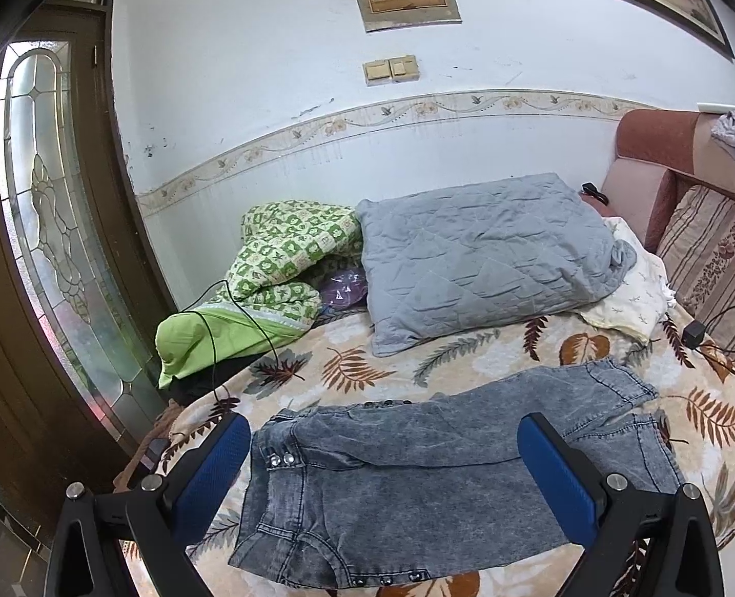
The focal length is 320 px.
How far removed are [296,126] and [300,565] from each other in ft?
3.714

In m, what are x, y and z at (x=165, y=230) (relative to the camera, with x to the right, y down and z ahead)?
(-0.851, -0.303, 1.109)

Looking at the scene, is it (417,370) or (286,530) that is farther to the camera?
(417,370)

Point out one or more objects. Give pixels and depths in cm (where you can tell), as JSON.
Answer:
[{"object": "leaf-print bed cover", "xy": [717, 413]}, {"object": "grey acid-wash pants", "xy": [435, 474], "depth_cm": 36.4}]

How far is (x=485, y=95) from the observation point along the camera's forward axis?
843 mm

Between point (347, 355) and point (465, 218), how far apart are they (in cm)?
42.4

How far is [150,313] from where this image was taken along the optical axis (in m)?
1.015

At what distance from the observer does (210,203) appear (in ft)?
3.474

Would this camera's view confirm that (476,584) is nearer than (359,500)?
Yes

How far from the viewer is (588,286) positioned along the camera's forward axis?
56.3 cm

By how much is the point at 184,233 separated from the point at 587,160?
5.231 feet

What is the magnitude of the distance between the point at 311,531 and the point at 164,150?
4.370ft

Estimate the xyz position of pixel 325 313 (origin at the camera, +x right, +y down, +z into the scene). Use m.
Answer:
(-0.110, 0.040, 0.828)

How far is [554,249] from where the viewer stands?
1.986 ft

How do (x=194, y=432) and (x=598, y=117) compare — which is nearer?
(x=194, y=432)

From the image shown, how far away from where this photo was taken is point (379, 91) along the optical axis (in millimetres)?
873

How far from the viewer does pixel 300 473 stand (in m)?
0.391

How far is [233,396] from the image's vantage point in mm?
625
